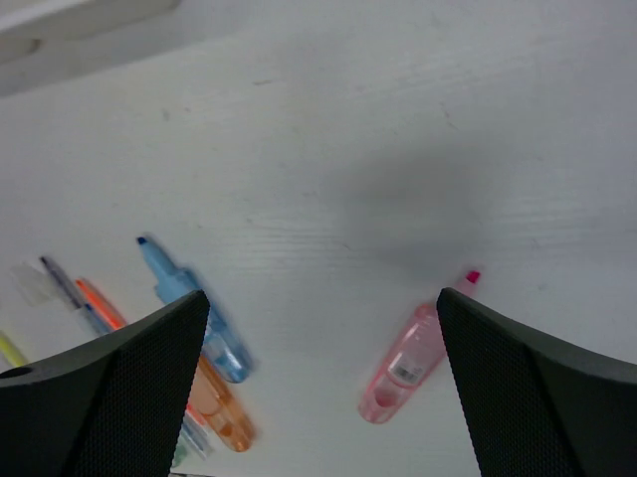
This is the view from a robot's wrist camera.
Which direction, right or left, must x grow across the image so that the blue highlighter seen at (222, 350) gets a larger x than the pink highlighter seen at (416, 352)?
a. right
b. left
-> b. left
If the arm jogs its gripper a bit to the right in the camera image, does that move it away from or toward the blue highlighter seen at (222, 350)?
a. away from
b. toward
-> a. away from
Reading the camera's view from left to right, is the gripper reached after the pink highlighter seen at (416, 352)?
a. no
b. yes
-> a. no
